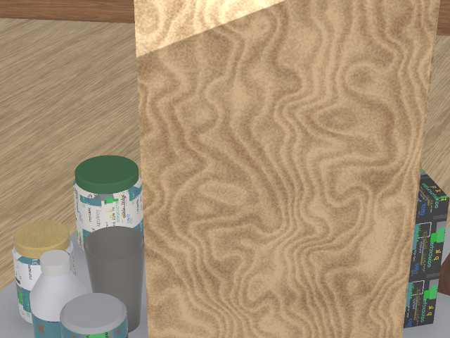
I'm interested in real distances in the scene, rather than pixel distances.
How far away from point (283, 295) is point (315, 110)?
194mm

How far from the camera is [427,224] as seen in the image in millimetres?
1067

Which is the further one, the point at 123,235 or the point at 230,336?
the point at 123,235

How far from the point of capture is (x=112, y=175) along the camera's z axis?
1.225 metres

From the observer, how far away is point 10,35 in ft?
12.928

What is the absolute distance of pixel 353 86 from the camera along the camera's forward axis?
827 mm

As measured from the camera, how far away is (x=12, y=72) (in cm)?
360.1

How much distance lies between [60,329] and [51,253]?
79mm

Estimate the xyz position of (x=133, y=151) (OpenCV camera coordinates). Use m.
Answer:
(-0.288, -0.056, 3.041)

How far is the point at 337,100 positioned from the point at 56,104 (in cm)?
261.2

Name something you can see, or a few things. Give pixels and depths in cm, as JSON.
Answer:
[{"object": "bottle", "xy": [53, 293], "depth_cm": 99.2}, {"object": "cup", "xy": [117, 270], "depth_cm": 106.7}]

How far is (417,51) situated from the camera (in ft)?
2.676

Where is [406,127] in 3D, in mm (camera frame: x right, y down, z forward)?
(159, -37, 849)

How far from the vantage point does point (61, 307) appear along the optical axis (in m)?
0.993

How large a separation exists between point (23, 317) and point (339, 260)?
419 millimetres

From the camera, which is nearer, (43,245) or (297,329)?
(297,329)

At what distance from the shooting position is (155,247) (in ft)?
2.908

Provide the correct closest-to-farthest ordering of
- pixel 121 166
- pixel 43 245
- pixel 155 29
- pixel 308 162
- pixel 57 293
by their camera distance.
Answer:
pixel 155 29 < pixel 308 162 < pixel 57 293 < pixel 43 245 < pixel 121 166
